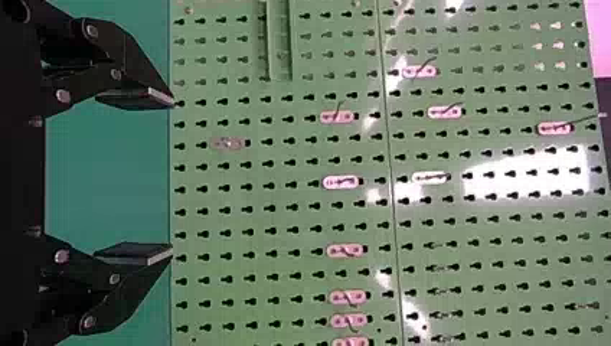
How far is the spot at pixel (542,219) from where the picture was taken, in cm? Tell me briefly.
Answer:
The spot at pixel (542,219) has a depth from the camera of 76 cm.
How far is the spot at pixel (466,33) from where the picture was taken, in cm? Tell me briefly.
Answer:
The spot at pixel (466,33) has a depth from the camera of 80 cm.
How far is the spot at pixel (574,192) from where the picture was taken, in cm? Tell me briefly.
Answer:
The spot at pixel (574,192) has a depth from the camera of 78 cm.
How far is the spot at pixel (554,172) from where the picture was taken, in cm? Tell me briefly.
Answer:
The spot at pixel (554,172) has a depth from the camera of 79 cm.
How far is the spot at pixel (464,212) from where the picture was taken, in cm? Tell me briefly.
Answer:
The spot at pixel (464,212) has a depth from the camera of 76 cm.
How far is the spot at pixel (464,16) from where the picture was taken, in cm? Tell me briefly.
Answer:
The spot at pixel (464,16) has a depth from the camera of 81 cm.
